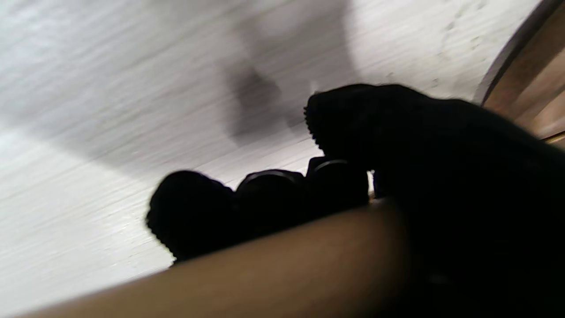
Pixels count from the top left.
Does the spot at pixel (303, 80) appear closer to the camera than the spot at pixel (84, 53) in this picture?
No
I need to know: is the spot at pixel (482, 85) over 8 in from the camera?
No
Can you see whether the spot at pixel (499, 67) or the spot at pixel (326, 60) is farther from the camera?
The spot at pixel (499, 67)
